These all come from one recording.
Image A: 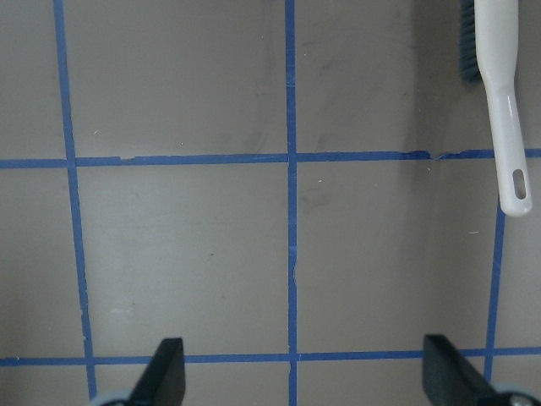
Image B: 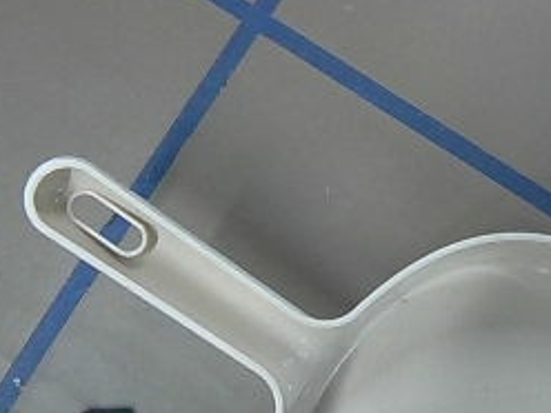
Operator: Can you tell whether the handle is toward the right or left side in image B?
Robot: Left
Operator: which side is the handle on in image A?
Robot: Right
